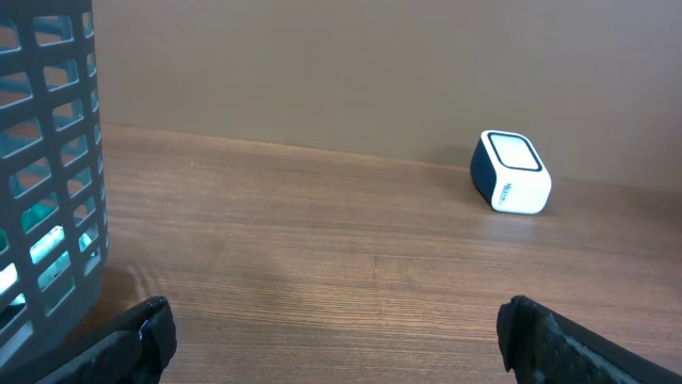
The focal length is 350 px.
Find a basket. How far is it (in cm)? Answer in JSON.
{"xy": [48, 181], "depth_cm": 20.7}
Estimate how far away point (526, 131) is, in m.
0.623
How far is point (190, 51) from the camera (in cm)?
53.8
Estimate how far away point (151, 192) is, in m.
0.435
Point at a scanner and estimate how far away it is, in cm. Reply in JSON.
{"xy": [510, 172], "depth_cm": 49.9}
